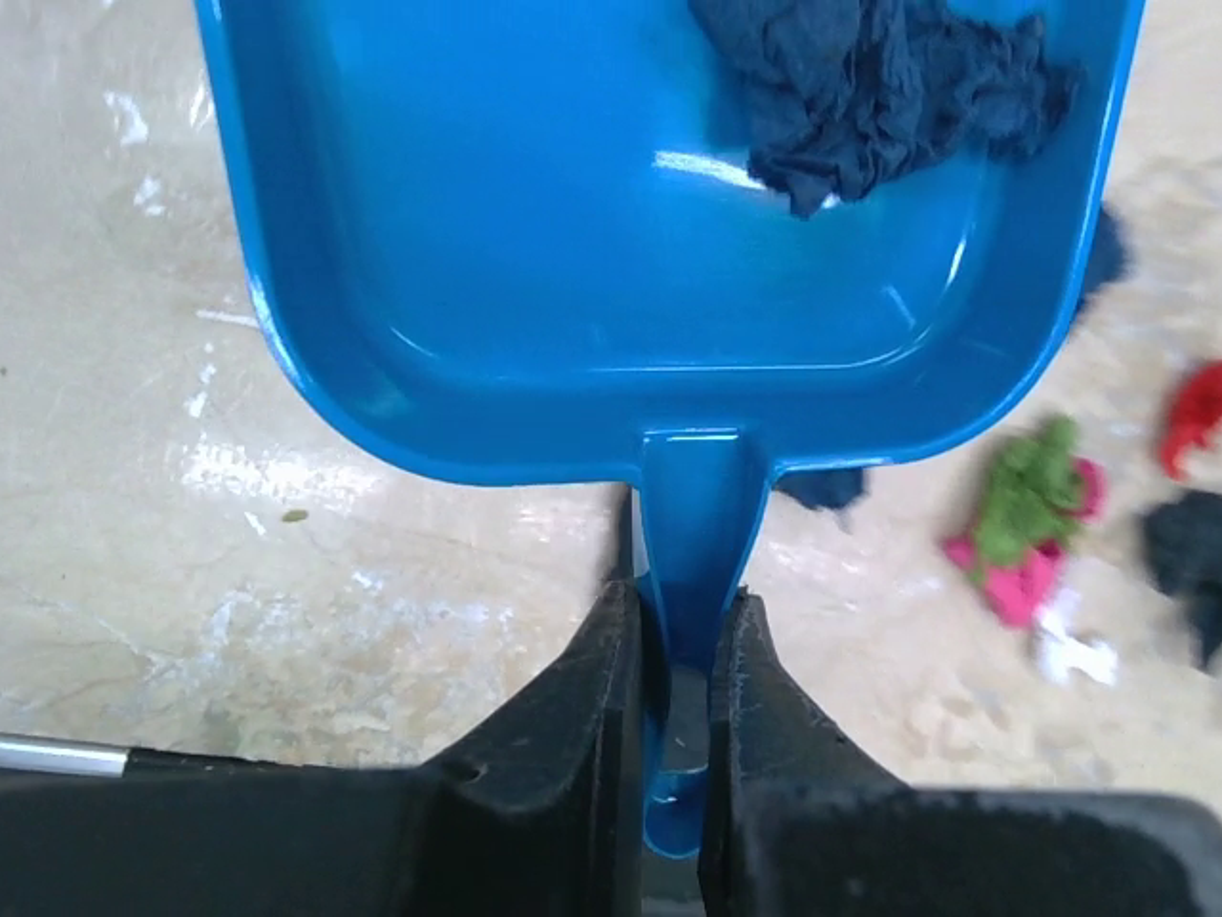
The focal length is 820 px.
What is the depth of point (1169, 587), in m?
0.364
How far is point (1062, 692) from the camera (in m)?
0.387
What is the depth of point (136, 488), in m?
0.270
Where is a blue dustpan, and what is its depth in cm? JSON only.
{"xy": [558, 310], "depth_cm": 13.1}
